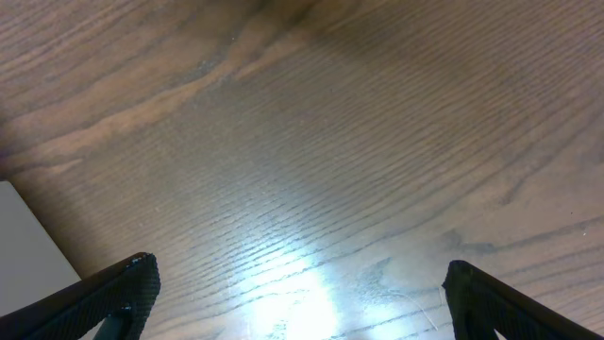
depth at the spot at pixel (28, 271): 23.5 cm.
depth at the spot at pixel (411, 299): 25.6 cm.
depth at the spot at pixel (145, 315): 9.1 cm.
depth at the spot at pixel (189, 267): 25.6 cm.
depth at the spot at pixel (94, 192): 24.7 cm.
